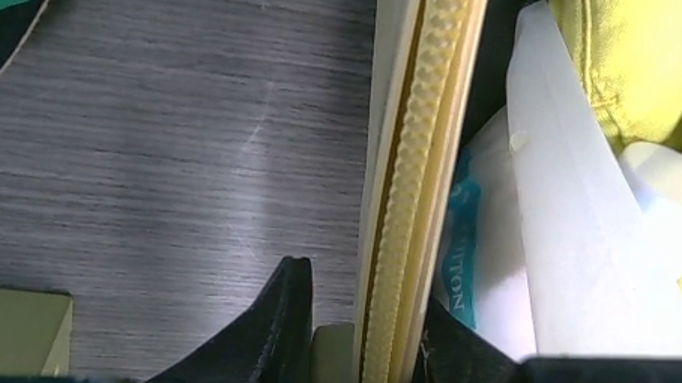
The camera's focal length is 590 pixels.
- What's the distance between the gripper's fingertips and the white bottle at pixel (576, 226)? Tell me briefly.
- 63 millimetres, roughly.
